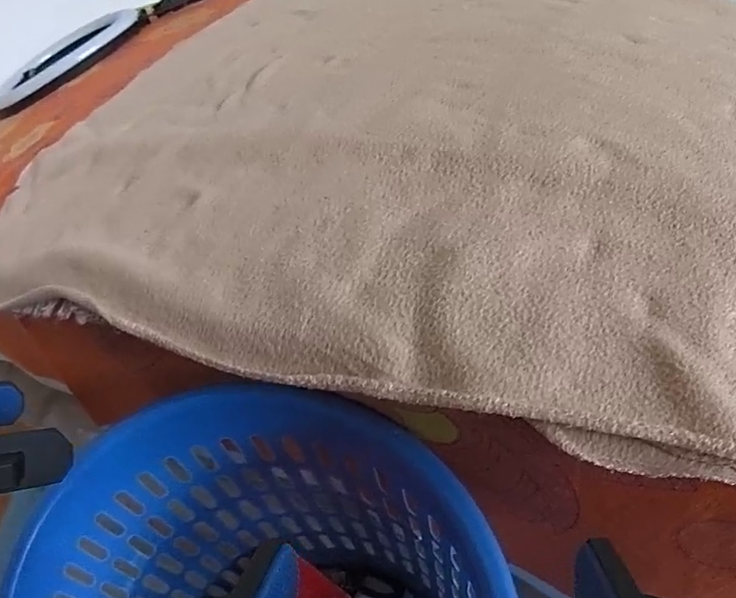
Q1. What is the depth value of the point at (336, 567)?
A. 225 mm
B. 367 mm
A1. B

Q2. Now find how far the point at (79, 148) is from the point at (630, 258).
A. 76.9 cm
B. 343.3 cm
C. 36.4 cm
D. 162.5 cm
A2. C

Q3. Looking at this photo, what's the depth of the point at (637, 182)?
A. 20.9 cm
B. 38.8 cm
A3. A

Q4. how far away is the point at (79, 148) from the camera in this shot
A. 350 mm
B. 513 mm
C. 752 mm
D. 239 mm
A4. A

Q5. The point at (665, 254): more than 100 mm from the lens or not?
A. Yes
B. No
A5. A

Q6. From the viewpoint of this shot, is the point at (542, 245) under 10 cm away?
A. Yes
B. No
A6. B

